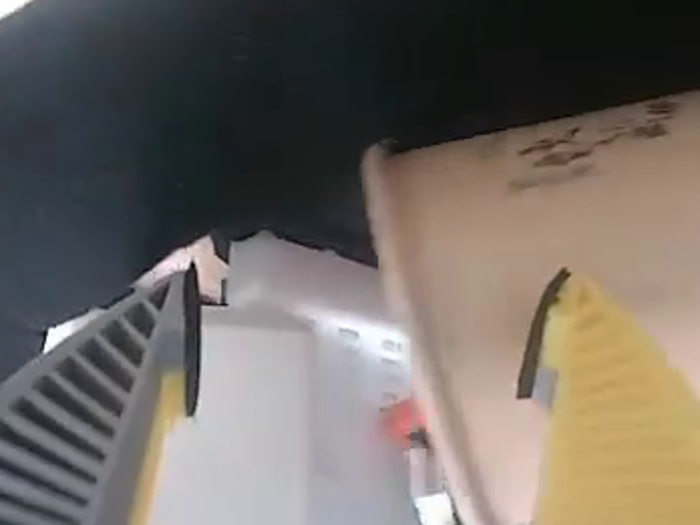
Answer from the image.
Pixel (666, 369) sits 0.111 meters from the camera.
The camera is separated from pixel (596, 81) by 0.166 meters.
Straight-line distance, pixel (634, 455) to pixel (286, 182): 0.105 meters.
